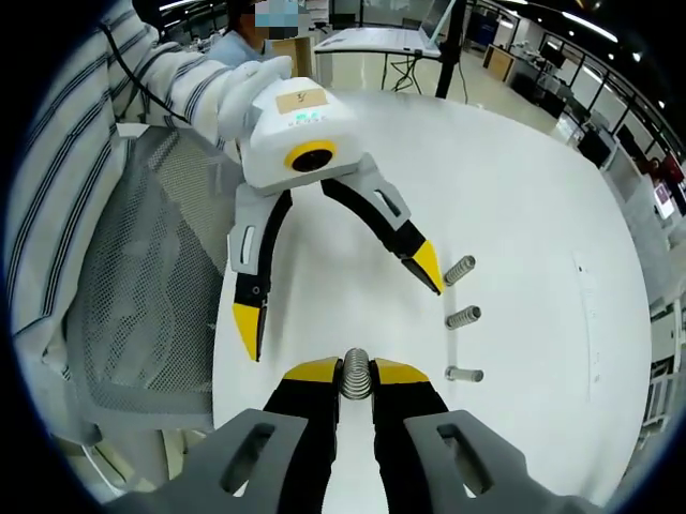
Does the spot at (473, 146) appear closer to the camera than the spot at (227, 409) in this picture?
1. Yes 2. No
2

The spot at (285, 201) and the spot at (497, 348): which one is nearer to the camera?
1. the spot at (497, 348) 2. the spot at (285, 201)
2

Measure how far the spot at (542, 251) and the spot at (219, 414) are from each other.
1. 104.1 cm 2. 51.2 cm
2

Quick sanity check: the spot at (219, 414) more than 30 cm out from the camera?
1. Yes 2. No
2

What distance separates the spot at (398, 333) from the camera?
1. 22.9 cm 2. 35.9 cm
1

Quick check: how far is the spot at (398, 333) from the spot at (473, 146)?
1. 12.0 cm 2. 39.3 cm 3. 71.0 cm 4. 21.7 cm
2

